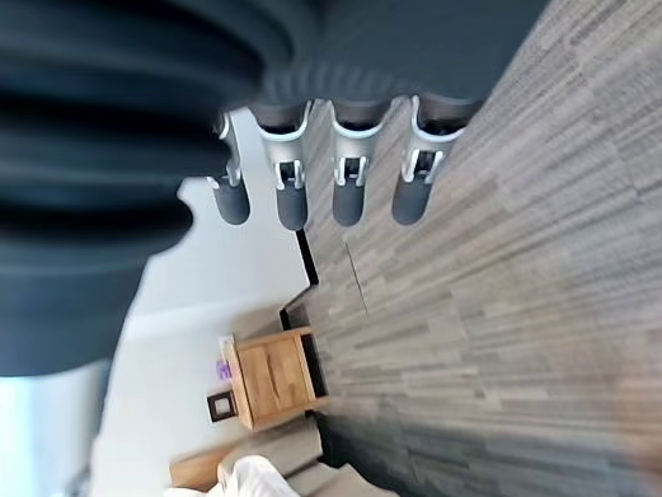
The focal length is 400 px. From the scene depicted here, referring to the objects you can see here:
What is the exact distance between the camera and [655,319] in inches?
25.74

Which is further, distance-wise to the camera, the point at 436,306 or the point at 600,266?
the point at 436,306

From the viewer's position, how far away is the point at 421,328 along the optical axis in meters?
1.121

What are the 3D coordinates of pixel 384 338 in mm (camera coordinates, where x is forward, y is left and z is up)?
(1281, -169, -290)

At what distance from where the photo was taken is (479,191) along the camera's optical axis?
0.901 metres

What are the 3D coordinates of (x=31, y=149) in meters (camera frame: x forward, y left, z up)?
(0.052, 0.041, 0.013)

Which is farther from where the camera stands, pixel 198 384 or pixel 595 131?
pixel 198 384

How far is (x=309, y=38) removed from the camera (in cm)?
7.3

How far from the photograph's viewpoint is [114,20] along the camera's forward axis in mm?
51

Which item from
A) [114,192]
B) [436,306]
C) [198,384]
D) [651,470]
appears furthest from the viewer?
[198,384]

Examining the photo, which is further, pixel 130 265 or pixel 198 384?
pixel 198 384

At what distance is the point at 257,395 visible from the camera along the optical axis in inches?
59.65

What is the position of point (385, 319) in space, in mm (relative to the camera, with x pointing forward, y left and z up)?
(1262, -170, -225)

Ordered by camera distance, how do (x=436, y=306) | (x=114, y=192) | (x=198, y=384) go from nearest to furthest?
(x=114, y=192) → (x=436, y=306) → (x=198, y=384)

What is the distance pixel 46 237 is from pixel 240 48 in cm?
4.3

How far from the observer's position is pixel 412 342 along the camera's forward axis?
1157 millimetres

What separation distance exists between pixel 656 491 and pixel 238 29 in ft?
3.017

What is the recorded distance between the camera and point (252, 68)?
6.9cm

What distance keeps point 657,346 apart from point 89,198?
2.668 feet

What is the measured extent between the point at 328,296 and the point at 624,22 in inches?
45.19

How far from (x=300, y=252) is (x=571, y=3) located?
116.7 centimetres

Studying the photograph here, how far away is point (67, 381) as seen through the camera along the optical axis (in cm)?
8.1

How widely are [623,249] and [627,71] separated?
0.259m
